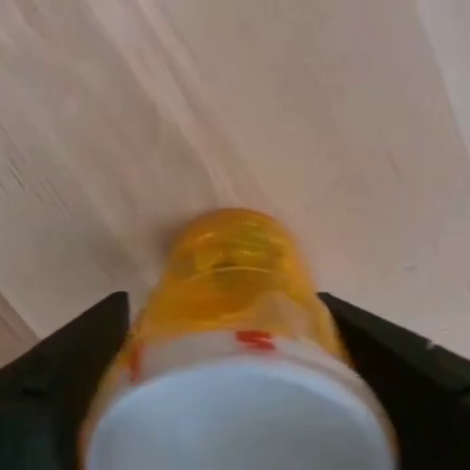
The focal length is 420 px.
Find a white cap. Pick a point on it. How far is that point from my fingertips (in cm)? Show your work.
Where the fingertips would meet: pixel (225, 308), depth ~ 10.9 cm
White cap: pixel (250, 411), depth ~ 5.5 cm
Forward = object depth - fingertip depth = 5.5 - 10.9 = -5.4 cm
Right of the fingertips ~ -0.2 cm
Down from the fingertips ~ 0.4 cm
Straight-line distance = sqrt(forward**2 + right**2 + down**2) = sqrt((-5.4)**2 + (-0.2)**2 + 0.4**2) = 5.4 cm
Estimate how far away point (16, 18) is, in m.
0.10
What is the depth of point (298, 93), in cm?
10.1
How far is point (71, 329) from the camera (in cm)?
8.2
